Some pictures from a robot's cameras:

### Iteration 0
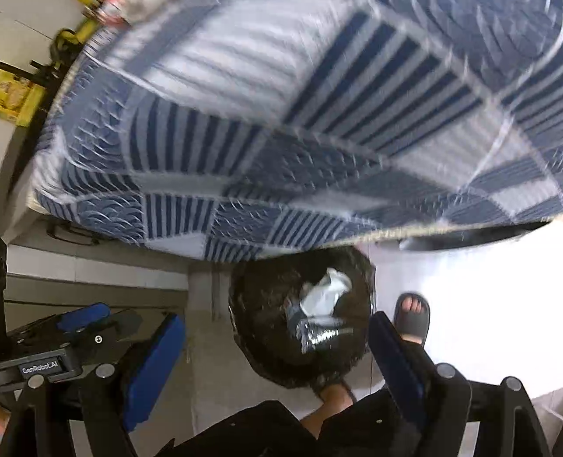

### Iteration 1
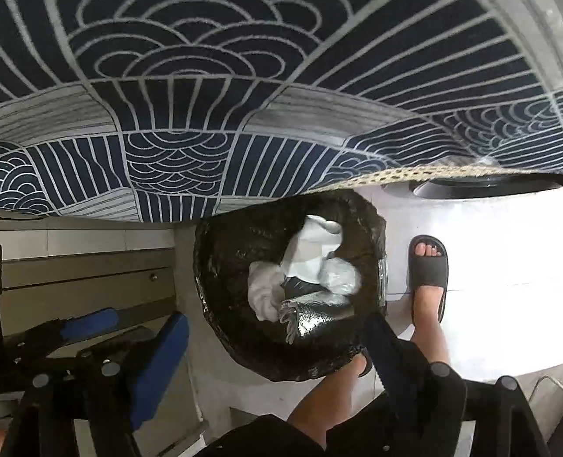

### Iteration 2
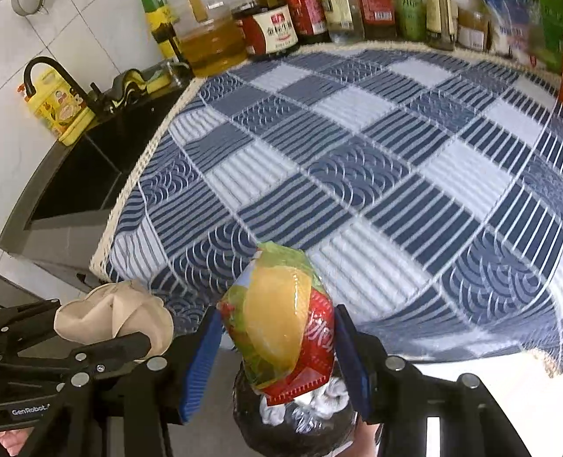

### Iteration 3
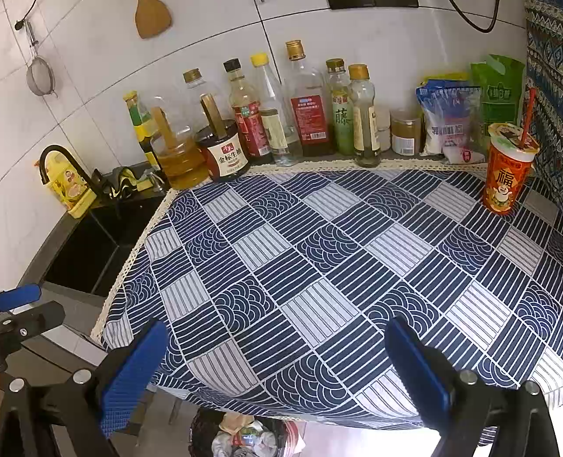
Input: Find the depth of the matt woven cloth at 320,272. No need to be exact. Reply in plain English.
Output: It's 36 cm away.
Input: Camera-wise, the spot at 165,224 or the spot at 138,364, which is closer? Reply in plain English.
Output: That would be the spot at 138,364.
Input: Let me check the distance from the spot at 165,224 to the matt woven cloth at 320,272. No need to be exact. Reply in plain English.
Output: 35 cm or so.
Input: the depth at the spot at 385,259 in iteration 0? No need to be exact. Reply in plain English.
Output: The camera is 84 cm from the spot at 385,259 in iteration 0.
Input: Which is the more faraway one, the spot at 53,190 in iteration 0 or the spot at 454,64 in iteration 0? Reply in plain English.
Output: The spot at 53,190 in iteration 0 is the farther one.
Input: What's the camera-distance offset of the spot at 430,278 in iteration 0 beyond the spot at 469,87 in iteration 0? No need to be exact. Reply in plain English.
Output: Around 69 cm deeper.
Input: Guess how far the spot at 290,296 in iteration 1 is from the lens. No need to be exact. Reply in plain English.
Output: I'd estimate 34 cm.
